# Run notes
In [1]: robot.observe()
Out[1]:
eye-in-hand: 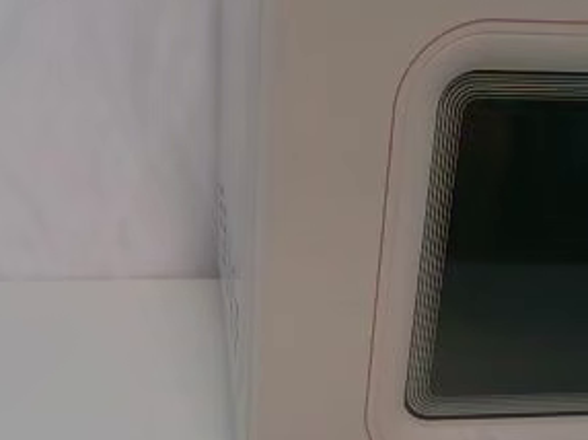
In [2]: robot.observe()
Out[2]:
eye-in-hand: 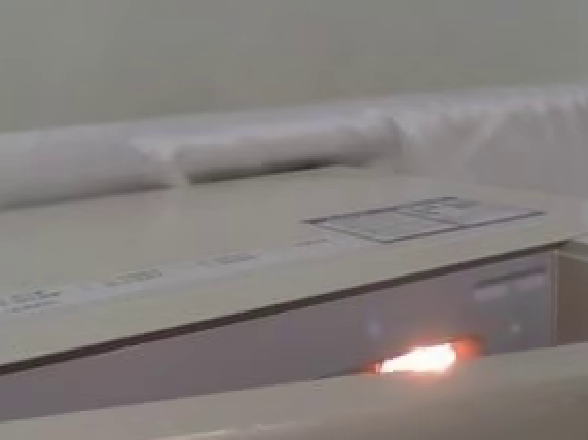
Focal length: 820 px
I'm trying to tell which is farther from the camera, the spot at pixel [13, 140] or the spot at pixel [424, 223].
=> The spot at pixel [13, 140] is more distant.
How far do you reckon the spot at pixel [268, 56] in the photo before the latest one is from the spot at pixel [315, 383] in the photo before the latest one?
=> 11.1 centimetres
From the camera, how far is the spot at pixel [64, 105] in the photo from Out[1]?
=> Approximately 51.9 centimetres.
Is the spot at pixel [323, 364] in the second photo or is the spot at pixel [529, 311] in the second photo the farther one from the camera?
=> The spot at pixel [529, 311] in the second photo is further away.
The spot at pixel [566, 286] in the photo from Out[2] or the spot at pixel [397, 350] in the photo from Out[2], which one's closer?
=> The spot at pixel [397, 350] in the photo from Out[2] is nearer.
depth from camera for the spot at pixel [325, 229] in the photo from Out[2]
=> 35.3 centimetres or so.
